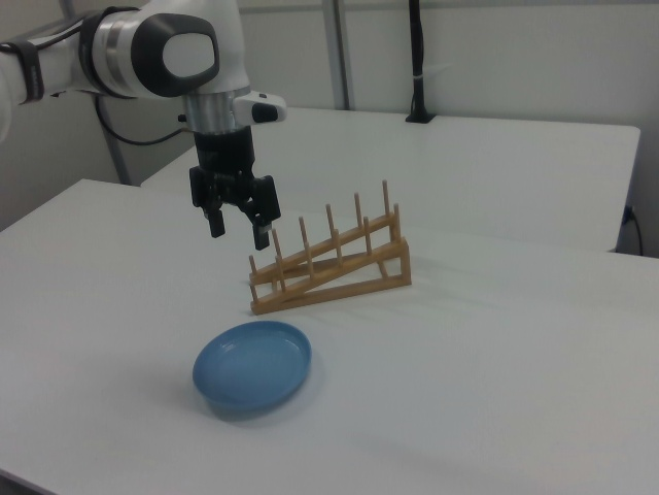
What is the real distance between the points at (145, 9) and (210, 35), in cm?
7.4
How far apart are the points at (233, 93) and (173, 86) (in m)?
0.094
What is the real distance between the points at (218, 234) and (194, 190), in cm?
7.3
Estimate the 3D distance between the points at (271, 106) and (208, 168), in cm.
11.5
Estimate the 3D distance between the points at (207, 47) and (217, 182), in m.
0.196
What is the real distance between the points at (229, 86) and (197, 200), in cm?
19.7
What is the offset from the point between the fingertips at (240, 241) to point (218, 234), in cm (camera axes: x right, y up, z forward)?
-3.5, 1.1, 2.4
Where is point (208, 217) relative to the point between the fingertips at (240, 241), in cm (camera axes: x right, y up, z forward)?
-4.7, 3.6, 0.7
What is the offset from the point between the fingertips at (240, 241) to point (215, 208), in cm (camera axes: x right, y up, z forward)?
-3.7, 4.8, 1.1
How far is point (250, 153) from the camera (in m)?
0.822
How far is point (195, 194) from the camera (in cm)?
89.4
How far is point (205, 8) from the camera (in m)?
0.718
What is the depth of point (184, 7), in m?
0.701
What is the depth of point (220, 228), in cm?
91.3
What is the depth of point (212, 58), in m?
0.718
